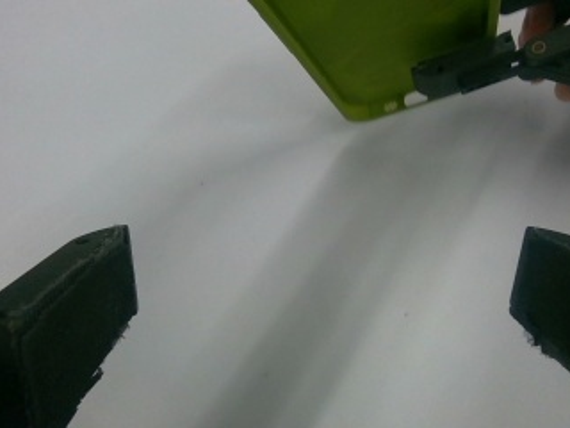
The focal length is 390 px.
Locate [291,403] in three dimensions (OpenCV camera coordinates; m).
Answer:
(0.003, 0.081, 0.165)

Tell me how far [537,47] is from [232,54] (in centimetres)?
18.3

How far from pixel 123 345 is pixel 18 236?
7.9 cm

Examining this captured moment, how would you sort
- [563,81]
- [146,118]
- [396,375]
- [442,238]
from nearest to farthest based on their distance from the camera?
[563,81] → [396,375] → [442,238] → [146,118]

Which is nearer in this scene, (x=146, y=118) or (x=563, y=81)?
(x=563, y=81)

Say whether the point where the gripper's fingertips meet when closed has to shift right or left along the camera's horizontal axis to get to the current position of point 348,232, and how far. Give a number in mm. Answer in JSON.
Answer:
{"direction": "right", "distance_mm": 23}

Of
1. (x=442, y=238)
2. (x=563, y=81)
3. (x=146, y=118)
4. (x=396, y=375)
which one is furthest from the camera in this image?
(x=146, y=118)

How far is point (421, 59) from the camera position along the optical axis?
17.9cm

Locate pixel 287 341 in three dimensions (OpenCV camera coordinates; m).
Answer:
(0.001, 0.058, 0.177)

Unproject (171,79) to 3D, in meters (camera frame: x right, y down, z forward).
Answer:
(-0.073, -0.087, 0.249)

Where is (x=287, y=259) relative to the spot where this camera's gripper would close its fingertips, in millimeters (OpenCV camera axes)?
(-9, 15, 83)

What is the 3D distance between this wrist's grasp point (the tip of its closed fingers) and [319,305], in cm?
8.2

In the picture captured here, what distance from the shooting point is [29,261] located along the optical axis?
0.18m

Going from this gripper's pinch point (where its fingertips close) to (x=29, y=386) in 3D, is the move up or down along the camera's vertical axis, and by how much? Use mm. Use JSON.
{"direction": "down", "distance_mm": 18}

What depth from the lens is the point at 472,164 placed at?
0.777ft

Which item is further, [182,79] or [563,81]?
[182,79]

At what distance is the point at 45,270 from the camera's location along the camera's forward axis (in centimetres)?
6.7

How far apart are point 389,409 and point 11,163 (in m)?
0.23

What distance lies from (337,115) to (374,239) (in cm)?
8.8

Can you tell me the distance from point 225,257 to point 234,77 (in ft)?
0.42

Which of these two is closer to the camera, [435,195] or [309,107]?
[435,195]

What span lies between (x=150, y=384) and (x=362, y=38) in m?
0.17

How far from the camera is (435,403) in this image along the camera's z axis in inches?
6.70

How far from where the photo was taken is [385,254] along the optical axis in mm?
203

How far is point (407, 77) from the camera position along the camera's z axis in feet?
0.64

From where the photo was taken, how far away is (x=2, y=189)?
0.20 m

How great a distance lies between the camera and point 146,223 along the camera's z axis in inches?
7.82
